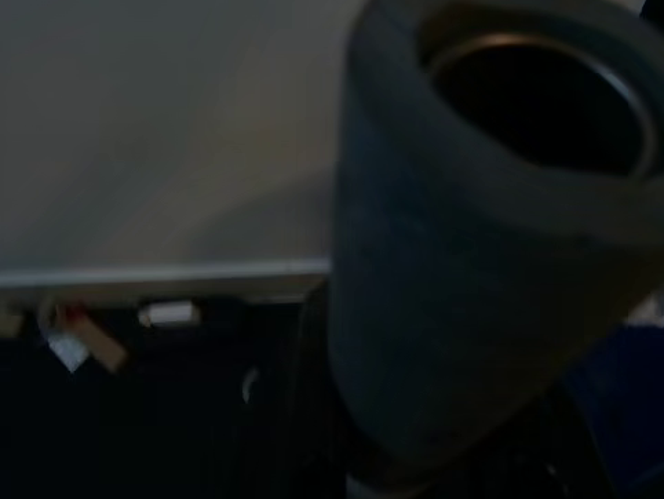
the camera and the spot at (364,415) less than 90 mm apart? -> Yes
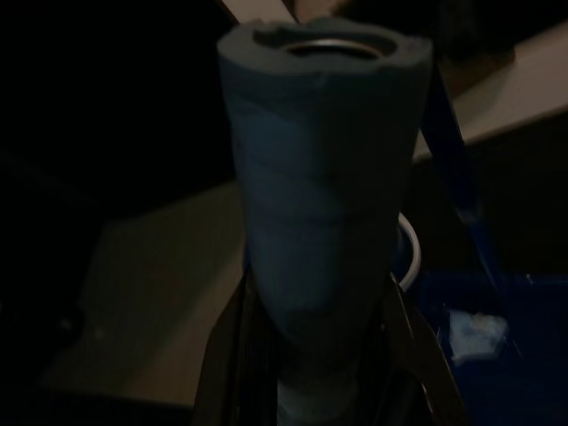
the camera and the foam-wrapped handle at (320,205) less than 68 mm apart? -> Yes
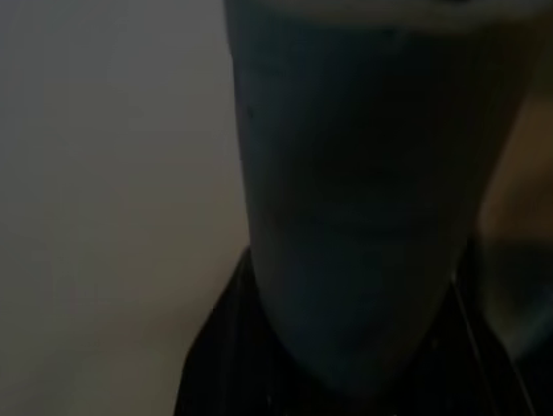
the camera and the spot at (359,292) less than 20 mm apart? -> No
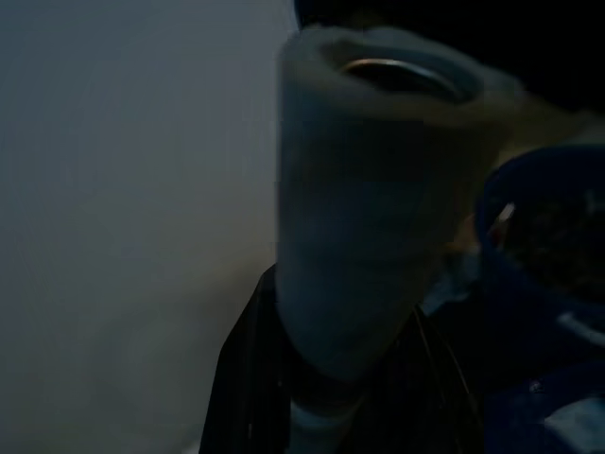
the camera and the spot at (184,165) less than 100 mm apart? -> No
